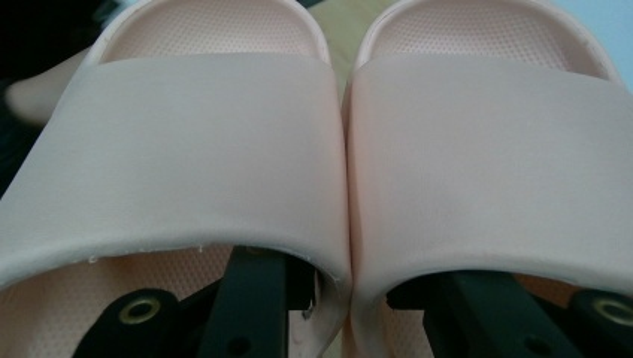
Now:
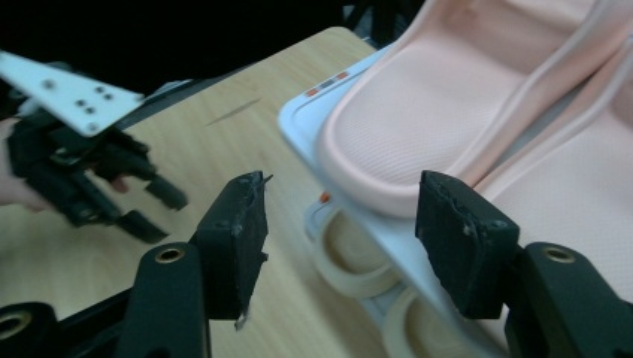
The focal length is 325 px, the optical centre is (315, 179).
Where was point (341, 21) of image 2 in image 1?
out of view
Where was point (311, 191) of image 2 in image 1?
hidden
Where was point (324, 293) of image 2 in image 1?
hidden
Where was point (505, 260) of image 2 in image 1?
on the gripper
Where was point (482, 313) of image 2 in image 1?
on the gripper
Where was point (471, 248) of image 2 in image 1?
on the gripper
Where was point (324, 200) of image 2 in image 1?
hidden
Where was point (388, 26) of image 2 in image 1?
out of view
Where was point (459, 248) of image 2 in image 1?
on the gripper
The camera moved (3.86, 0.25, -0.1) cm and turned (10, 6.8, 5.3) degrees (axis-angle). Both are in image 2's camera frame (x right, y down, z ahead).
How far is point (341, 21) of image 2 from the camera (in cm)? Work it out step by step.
Same point in image 1: out of view, so can't triangulate
Depth by eye ≈ 135.7 cm
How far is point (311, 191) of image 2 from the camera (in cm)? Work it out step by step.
Same point in image 1: hidden, so can't triangulate
Depth by eye ≈ 38.6 cm
